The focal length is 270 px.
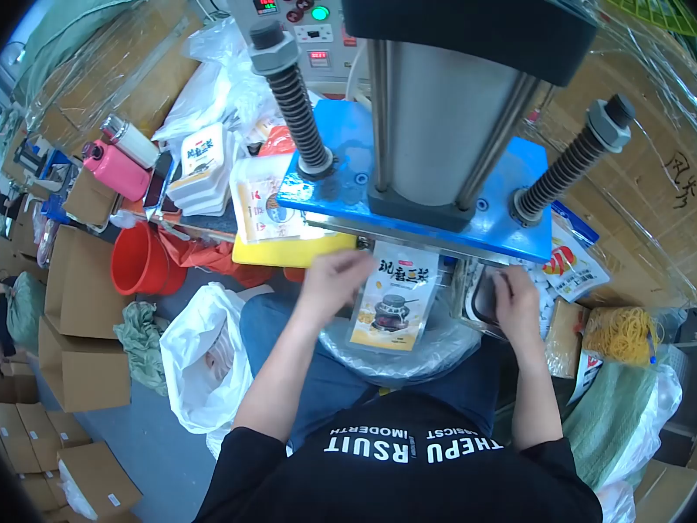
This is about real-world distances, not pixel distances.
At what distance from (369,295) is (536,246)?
218mm

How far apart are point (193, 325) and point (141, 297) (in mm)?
1025

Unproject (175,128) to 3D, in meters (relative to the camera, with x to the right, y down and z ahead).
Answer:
(-0.430, -0.323, 0.496)

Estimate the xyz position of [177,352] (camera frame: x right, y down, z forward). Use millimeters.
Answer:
(-524, 278, 663)

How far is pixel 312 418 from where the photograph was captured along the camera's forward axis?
1.396ft

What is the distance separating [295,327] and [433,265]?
201mm

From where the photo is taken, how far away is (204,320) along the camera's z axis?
69.9 centimetres

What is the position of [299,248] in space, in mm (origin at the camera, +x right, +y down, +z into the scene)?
(-76, -20, 410)

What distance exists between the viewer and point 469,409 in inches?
16.28

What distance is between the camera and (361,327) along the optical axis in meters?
0.349

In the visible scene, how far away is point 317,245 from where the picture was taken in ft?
1.338

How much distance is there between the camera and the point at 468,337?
0.457 m

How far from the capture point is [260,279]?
1136 mm

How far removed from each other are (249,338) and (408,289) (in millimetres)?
334

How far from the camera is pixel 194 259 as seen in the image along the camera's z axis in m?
0.722

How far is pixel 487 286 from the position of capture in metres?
0.386
